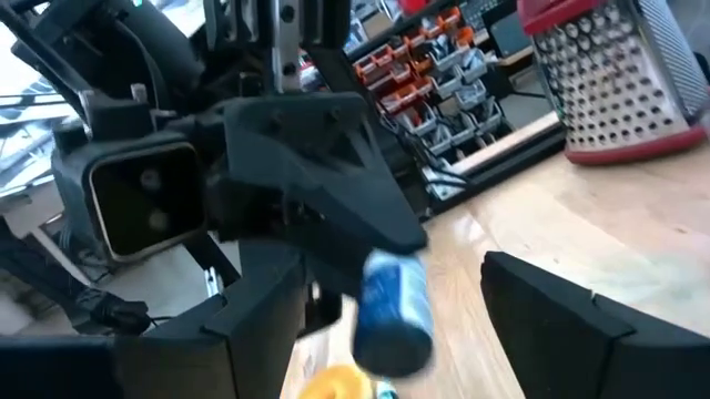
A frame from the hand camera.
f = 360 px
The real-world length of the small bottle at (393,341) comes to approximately 4 centimetres.
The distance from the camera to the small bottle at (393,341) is 10 centimetres.
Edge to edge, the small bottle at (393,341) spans 2 centimetres.
